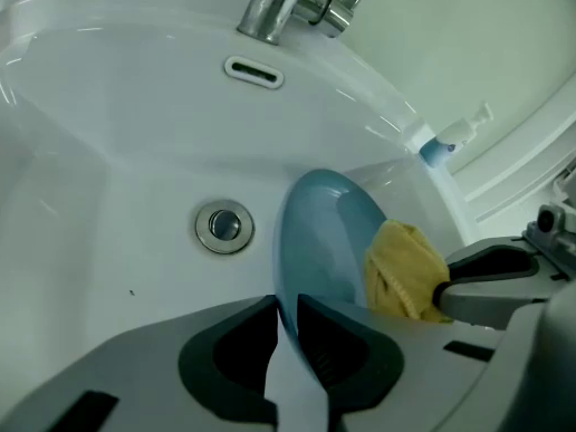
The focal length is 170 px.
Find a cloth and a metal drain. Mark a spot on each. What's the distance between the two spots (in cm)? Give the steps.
Cloth: pixel (405, 270), depth: about 11.2 cm
Metal drain: pixel (223, 224), depth: about 17.3 cm
Gap in the image plane: about 16.3 cm
Depth gap = 17.3 - 11.2 = 6.1 cm
Total distance = sqrt(gap in the image plane^2 + depth gap^2) = sqrt(16.3^2 + 6.1^2) = 17.4 cm
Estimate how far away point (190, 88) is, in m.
0.119
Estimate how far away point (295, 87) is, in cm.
14.4
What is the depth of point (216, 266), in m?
0.153
